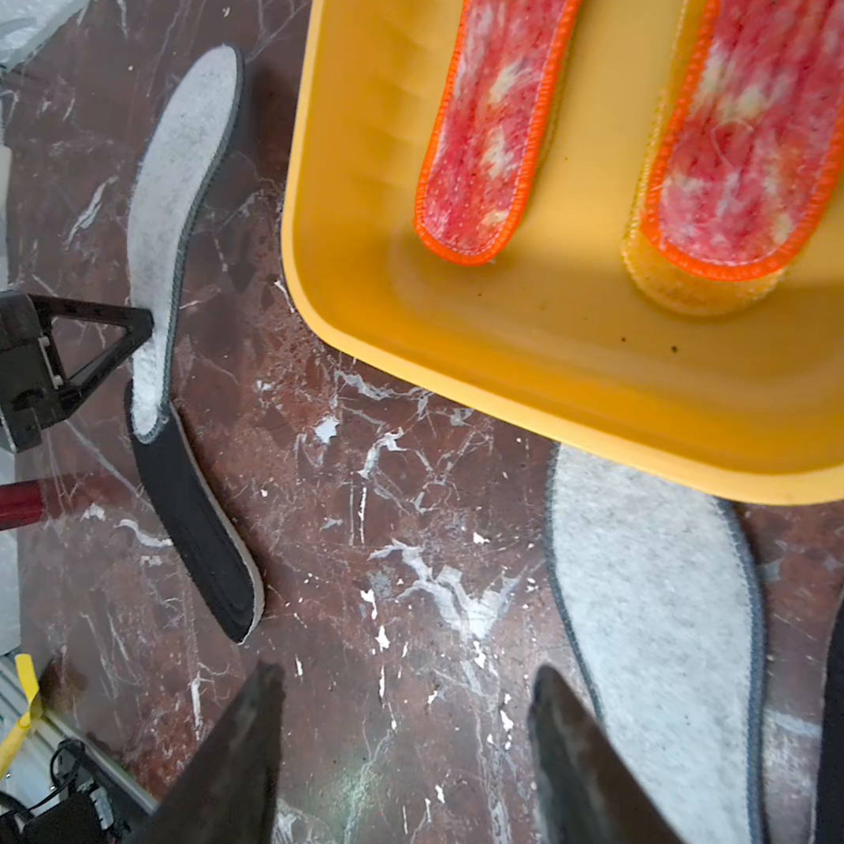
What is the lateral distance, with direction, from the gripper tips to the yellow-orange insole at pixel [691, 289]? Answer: 11 cm right
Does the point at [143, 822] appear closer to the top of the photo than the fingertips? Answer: No
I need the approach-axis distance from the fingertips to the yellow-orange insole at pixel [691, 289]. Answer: 14 cm
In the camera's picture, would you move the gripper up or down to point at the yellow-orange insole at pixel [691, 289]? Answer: Up
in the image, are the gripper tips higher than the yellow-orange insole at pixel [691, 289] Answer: No
